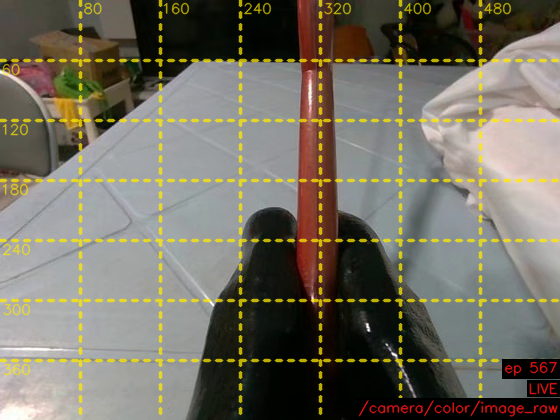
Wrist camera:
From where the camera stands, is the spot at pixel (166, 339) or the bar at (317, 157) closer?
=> the bar at (317, 157)
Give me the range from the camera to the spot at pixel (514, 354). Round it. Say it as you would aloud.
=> six inches
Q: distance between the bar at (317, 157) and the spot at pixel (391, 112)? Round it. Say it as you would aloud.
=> seventeen inches
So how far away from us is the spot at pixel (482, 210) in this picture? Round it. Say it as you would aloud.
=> ten inches
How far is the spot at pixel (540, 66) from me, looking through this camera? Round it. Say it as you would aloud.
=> nine inches
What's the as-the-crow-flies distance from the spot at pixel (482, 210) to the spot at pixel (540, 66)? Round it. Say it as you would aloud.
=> four inches
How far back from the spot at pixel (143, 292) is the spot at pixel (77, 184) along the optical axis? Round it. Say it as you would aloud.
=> four inches
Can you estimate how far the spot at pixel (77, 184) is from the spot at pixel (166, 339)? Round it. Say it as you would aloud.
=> seven inches
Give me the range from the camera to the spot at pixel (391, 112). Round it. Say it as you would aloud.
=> eighteen inches
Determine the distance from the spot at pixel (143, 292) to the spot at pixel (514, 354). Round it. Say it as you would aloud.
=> seven inches
